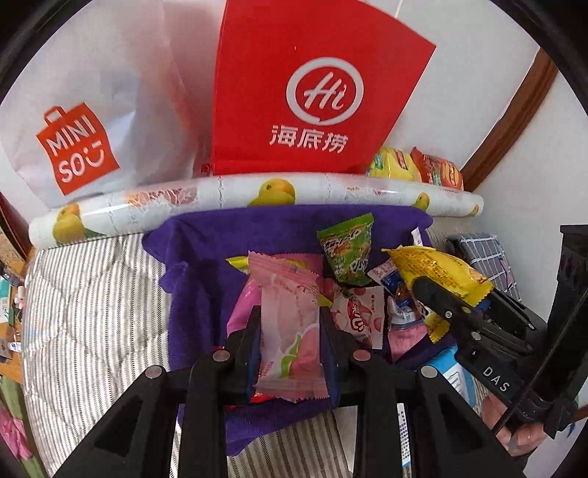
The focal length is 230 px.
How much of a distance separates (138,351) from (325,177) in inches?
10.87

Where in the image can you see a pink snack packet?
(289, 327)

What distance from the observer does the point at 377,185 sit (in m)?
0.28

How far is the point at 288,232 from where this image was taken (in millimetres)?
258

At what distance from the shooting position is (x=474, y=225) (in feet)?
1.47

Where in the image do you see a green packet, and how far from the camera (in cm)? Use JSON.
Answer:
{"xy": [346, 254], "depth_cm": 22.6}

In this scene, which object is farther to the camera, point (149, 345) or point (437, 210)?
point (437, 210)

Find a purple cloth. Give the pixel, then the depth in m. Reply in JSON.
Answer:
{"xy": [206, 257], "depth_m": 0.219}

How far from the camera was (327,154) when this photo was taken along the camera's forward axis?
0.27 meters

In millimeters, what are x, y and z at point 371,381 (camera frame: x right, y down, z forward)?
(26, 40, 61)

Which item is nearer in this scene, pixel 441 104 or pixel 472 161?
pixel 441 104

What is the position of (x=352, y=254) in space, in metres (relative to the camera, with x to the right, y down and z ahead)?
(0.063, -0.001, 0.223)

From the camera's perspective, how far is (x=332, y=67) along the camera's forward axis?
0.528 feet

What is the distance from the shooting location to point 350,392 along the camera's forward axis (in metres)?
0.06

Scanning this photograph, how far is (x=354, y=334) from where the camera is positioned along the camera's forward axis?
0.20 metres

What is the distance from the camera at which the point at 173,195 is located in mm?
198

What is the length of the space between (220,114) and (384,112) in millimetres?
191

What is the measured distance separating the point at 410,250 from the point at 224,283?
0.17 metres

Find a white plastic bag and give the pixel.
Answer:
(85, 121)

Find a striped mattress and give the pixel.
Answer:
(92, 313)

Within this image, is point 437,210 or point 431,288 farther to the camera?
point 437,210

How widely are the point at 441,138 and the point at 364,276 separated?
44.7cm
